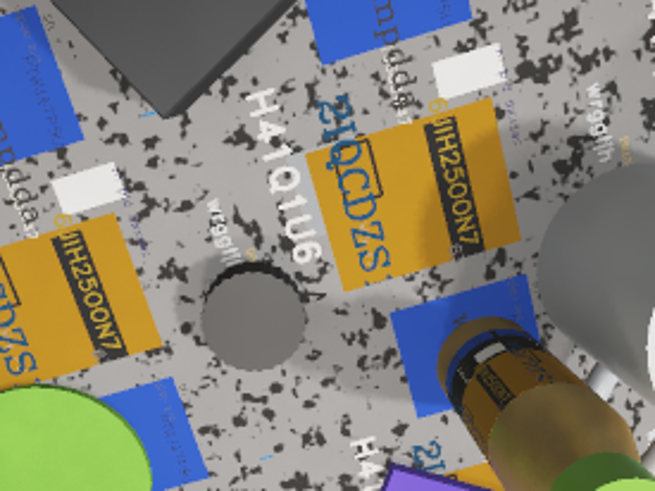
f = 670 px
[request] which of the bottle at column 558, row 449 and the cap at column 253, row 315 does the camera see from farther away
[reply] cap
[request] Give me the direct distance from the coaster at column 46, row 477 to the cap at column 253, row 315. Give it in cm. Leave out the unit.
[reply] 11.8
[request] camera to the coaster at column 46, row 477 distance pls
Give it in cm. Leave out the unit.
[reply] 27.3
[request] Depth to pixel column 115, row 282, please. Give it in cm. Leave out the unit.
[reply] 26.2
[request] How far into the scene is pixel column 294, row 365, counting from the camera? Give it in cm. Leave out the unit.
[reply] 27.7
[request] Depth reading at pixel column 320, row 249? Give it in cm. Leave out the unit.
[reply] 26.7
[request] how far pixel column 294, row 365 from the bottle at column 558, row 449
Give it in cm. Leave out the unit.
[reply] 11.5
